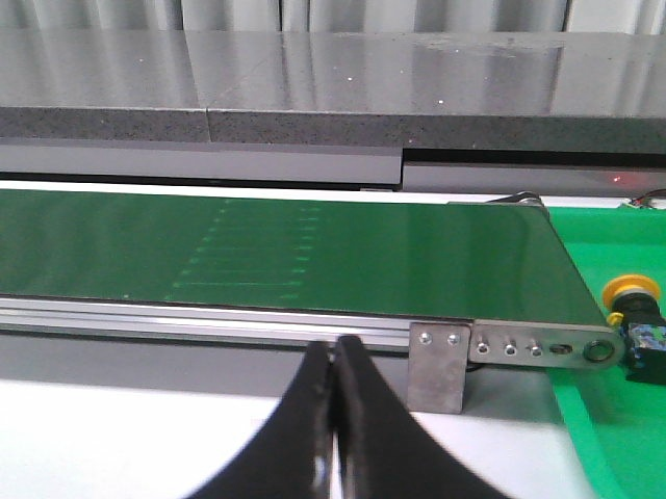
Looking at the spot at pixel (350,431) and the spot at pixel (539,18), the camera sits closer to the spot at pixel (350,431).
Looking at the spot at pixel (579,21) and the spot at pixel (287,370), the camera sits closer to the spot at pixel (287,370).
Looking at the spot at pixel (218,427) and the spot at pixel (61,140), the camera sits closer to the spot at pixel (218,427).
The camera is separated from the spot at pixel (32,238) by 38 centimetres.
